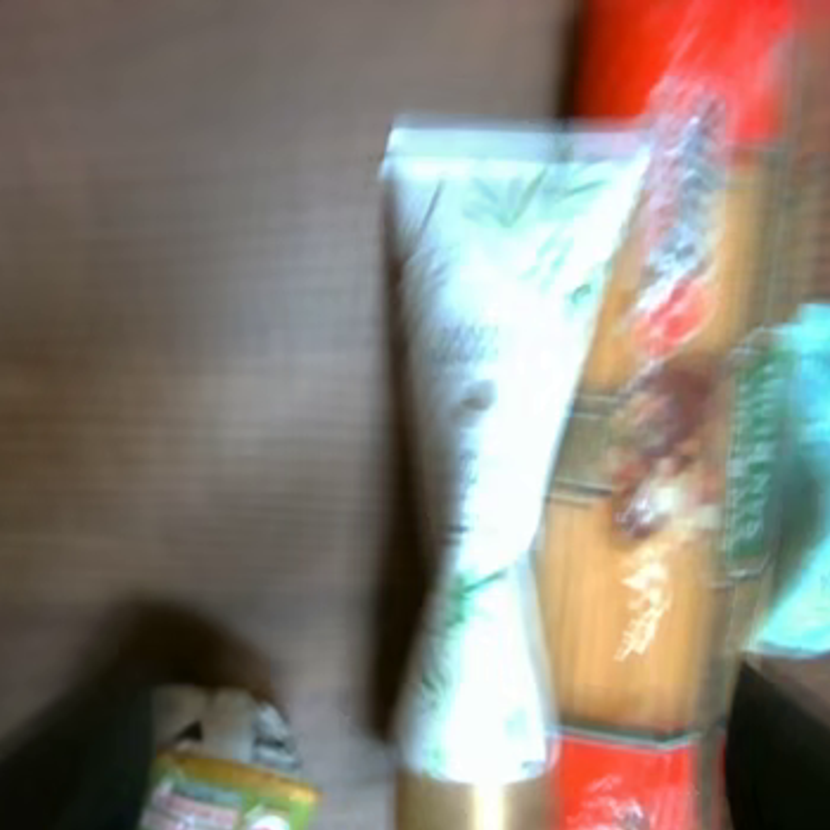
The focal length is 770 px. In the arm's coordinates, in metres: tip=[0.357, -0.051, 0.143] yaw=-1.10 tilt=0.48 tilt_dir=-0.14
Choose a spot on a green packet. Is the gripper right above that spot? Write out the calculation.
Green packet: pixel (228, 805)
Going straight down, the gripper lands at: (282, 505)
Error right in the image ≈ -0.018 m
Error up in the image ≈ -0.071 m
Image right, in the arm's axes = (cos(yaw), sin(yaw)) = (cos(-1.10), sin(-1.10)) = (0.454, -0.891)
Image up, in the arm's axes = (-sin(yaw), cos(yaw)) = (0.891, 0.454)
Move = error right × image right + error up × image up = -0.018 × (0.454, -0.891) + (-0.071) × (0.891, 0.454) = (-0.071, -0.016) m
New position = tip + move = (0.357, -0.051) + (-0.071, -0.016) = (0.286, -0.067) m
Distance to move = √((-0.071)² + (-0.016)²) = 0.073 m
Lined up (within 0.02 m)? 0.073 ≥ 0.02, so no
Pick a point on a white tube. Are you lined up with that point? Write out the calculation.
White tube: pixel (513, 198)
Going straight down, the gripper lands at: (282, 505)
Error right in the image ≈ 0.059 m
Error up in the image ≈ 0.090 m
Image right, in the arm's axes = (cos(yaw), sin(yaw)) = (cos(-1.10), sin(-1.10)) = (0.454, -0.891)
Image up, in the arm's axes = (-sin(yaw), cos(yaw)) = (0.891, 0.454)
Move = error right × image right + error up × image up = 0.059 × (0.454, -0.891) + 0.090 × (0.891, 0.454) = (0.107, -0.012) m
New position = tip + move = (0.357, -0.051) + (0.107, -0.012) = (0.464, -0.063) m
Distance to move = √(0.107² + (-0.012)²) = 0.108 m
Lined up (within 0.02 m)? 0.108 ≥ 0.02, so no
